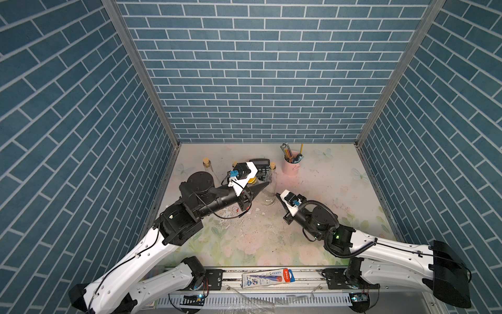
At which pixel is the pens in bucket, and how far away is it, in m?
(285, 147), 0.972 m
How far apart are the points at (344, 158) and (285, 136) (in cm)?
38.4
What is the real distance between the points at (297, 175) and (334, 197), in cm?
22.1
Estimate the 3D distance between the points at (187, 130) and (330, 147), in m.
0.908
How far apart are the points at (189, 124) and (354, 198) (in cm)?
102.0
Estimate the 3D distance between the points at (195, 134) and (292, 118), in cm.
61.2
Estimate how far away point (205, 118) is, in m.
1.116
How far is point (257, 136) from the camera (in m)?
1.239
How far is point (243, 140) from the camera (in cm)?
127.2
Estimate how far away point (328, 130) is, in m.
1.203
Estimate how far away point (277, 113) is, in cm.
110.6
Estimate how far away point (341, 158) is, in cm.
117.3
